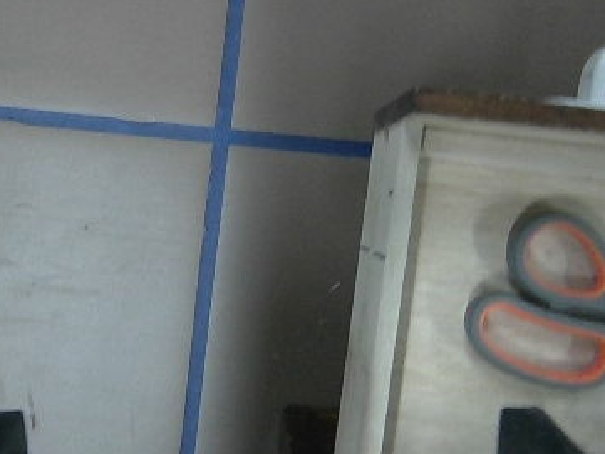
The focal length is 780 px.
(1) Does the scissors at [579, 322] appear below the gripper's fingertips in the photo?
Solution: No.
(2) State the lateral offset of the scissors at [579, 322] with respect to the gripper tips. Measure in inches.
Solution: Roughly 6.1 inches right for the scissors at [579, 322].
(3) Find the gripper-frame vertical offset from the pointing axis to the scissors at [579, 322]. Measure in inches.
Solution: Move 1.8 inches down.
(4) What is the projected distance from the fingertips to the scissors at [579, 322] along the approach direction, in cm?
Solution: About 19.7 centimeters, forward only.
